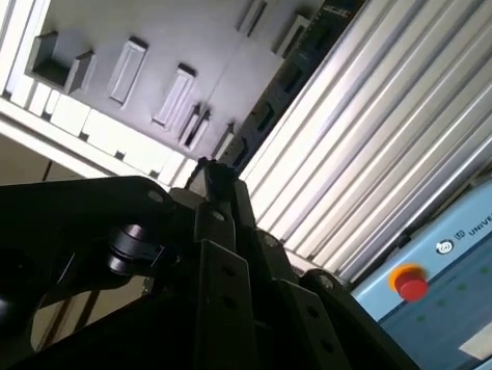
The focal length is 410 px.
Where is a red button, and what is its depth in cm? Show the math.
Pixel: (411, 287)
Edges: (404, 272), (417, 299)
Size in the image = √((417 - 404)² + (299 - 272)²) = 30 px
Real size ≈ 3.0 cm
Depth = focal length · real size / size in the image = 410 · 3.0 / 30 = 41.0 cm
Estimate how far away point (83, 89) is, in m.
0.373
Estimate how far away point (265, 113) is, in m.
0.155
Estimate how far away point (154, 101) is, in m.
0.376
